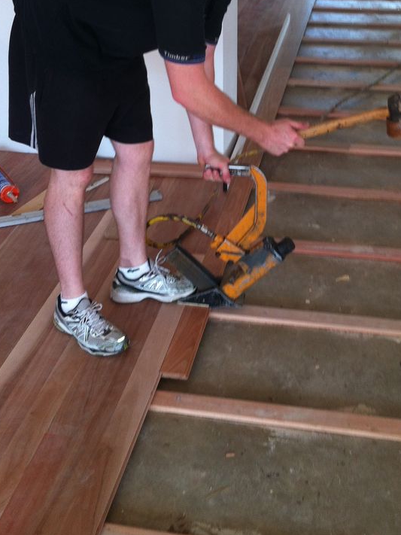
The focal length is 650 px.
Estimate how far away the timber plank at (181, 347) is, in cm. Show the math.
Endpoints: (197, 306), (172, 380)
True span ≈ 22.5 cm
Span in the image = √((197 - 172)² + (380 - 306)²) = 78 px
Distance = focal length · true span / span in the image = 650 · 22.5 / 78 = 187.5 cm
